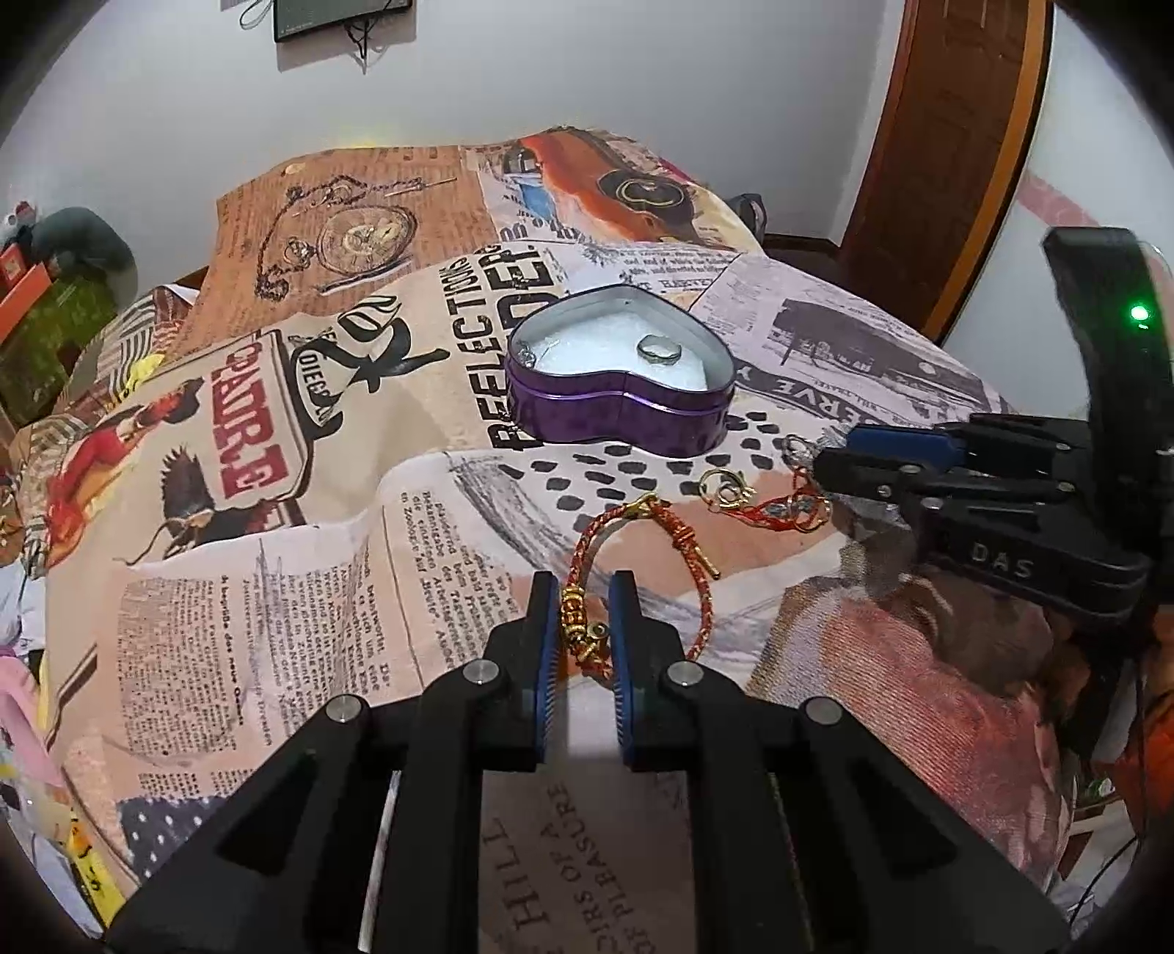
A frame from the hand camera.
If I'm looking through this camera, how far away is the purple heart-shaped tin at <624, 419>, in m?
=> Around 0.187 m.
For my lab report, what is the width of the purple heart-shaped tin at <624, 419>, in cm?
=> Close to 9.7 cm.
